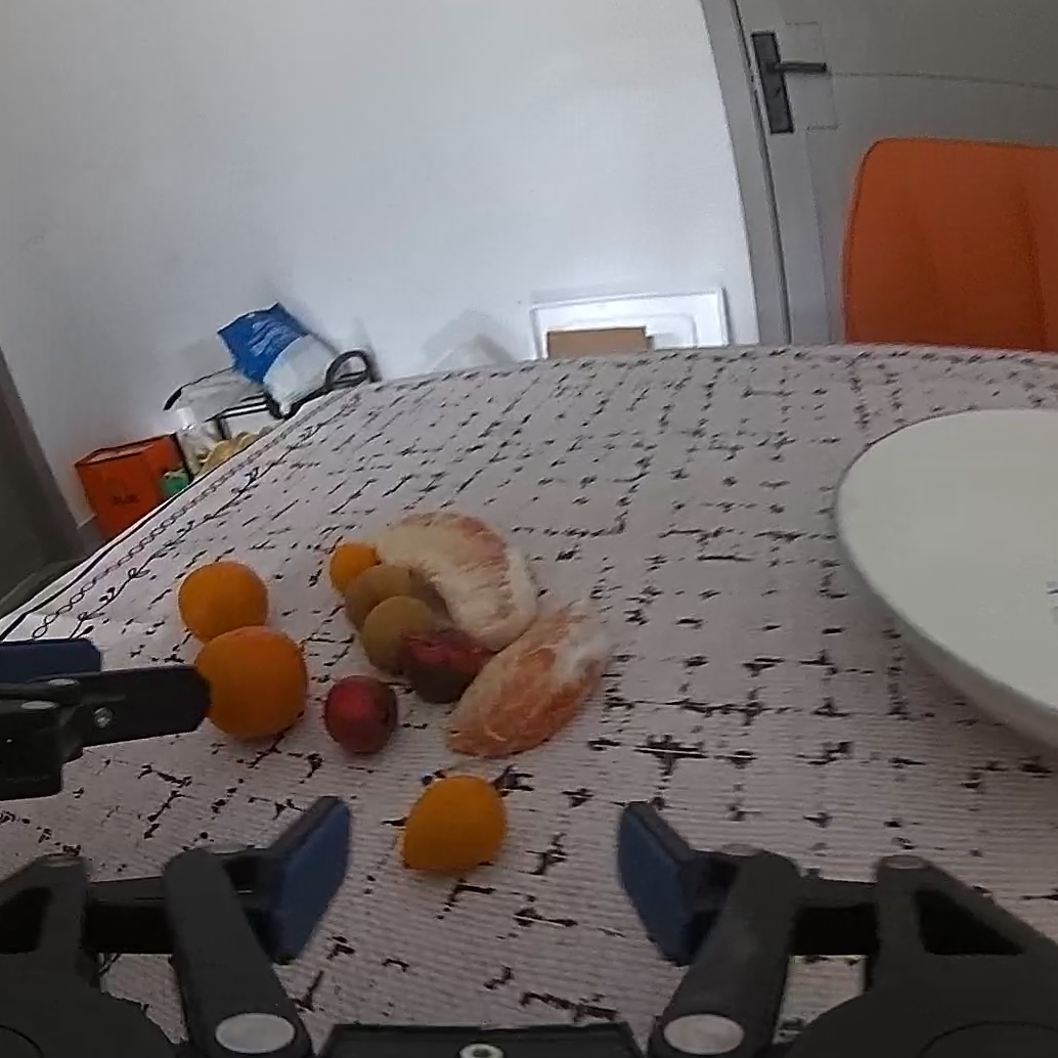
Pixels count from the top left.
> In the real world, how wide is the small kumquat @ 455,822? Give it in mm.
Approx. 27 mm
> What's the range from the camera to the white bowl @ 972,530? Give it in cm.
Approx. 24.0 cm
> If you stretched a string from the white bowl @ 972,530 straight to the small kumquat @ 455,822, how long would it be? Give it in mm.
Approx. 213 mm
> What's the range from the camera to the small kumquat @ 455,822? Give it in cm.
Approx. 18.6 cm
